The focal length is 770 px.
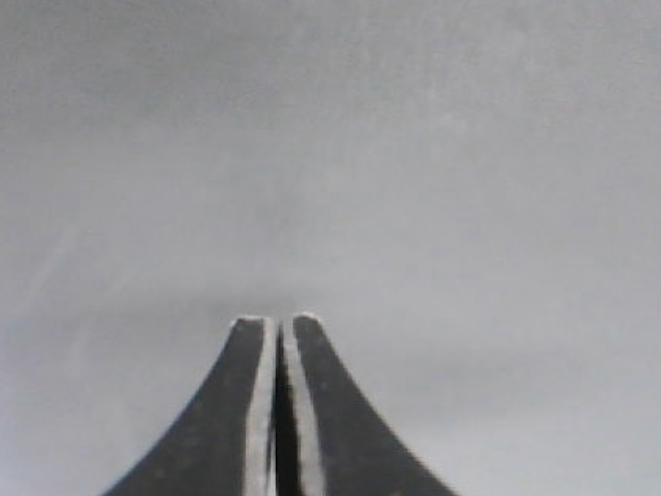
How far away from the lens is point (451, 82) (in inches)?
4.95

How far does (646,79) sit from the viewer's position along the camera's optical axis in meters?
0.135

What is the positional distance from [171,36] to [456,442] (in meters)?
0.139

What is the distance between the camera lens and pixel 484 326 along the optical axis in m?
0.173

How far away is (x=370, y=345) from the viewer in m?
0.172

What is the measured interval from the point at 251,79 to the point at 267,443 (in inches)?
2.24

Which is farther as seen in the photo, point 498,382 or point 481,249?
point 498,382

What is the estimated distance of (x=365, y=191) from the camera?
0.139m

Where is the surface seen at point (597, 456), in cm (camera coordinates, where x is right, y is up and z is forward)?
(7.3, -5.7, 22.5)

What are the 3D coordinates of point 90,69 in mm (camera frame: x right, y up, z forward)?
(-36, 27, 115)

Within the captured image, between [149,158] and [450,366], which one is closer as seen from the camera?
[149,158]

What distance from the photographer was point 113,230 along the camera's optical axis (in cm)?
13.6

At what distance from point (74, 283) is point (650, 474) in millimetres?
176

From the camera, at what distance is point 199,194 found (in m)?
0.133

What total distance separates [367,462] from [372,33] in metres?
0.065

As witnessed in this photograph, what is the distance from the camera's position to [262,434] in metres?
0.086

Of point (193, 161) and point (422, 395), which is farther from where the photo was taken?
point (422, 395)

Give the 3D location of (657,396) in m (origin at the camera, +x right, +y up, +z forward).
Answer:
(0.082, -0.037, 0.207)

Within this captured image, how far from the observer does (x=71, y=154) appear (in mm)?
124

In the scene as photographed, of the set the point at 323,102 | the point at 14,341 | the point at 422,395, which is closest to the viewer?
the point at 323,102

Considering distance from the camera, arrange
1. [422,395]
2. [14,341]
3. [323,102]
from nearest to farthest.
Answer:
[323,102], [14,341], [422,395]

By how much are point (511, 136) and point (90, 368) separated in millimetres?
96

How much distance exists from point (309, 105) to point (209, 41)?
0.020 metres
